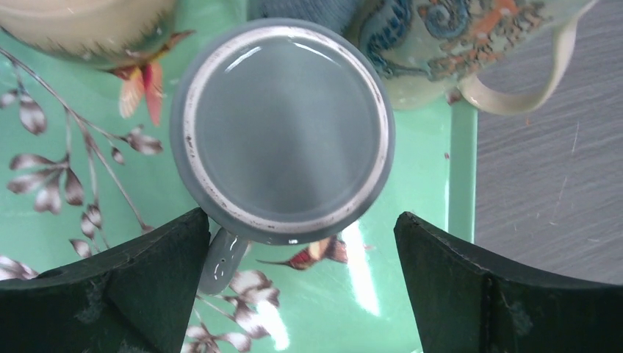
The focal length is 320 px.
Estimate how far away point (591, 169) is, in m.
0.289
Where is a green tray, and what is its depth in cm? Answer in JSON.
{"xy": [321, 303], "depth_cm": 22.9}
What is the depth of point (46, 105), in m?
0.192
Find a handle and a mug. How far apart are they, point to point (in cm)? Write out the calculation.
Handle: at (498, 103), depth ≈ 22.5 cm
Mug: at (282, 132), depth ≈ 12.9 cm
Gap in the image plane ≈ 15.1 cm
Depth gap = 22.5 − 12.9 = 9.6 cm
Distance = √(gap in the image plane² + depth gap²) = √(15.1² + 9.6²) = 17.9 cm
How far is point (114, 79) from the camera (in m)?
0.200
